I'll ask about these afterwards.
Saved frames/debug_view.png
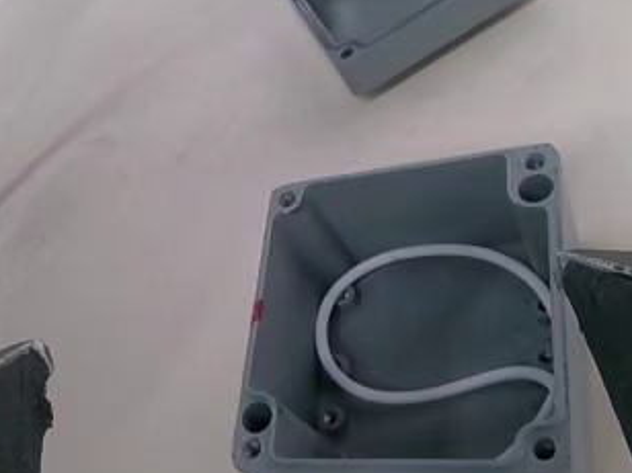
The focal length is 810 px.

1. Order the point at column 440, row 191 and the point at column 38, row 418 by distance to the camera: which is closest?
point at column 38, row 418
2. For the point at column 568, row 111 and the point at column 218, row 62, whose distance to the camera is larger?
point at column 218, row 62
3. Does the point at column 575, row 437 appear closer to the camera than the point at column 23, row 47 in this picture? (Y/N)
Y
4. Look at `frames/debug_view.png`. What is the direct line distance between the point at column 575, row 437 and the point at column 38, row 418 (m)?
0.104
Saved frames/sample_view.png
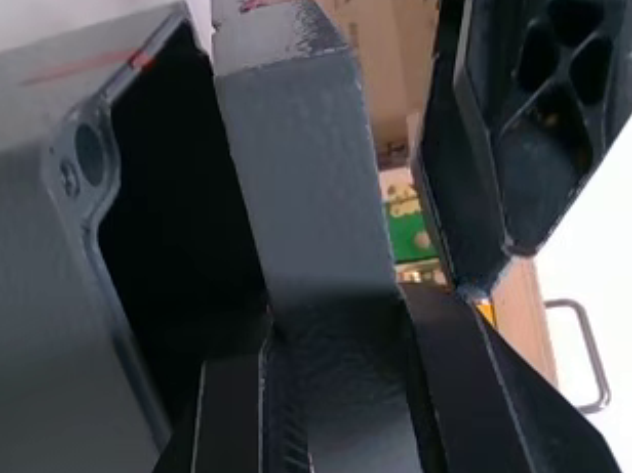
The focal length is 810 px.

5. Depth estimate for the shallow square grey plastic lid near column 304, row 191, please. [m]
0.091
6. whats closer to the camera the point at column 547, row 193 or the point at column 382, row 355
point at column 382, row 355
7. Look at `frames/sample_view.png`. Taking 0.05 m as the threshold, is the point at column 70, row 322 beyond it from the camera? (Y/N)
Y
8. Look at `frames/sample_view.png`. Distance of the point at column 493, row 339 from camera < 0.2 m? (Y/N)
Y
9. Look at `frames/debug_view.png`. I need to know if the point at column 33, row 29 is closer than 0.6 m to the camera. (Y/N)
Y
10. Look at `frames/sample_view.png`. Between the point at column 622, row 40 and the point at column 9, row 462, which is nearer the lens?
point at column 9, row 462
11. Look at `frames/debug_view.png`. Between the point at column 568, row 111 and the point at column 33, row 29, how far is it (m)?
0.239
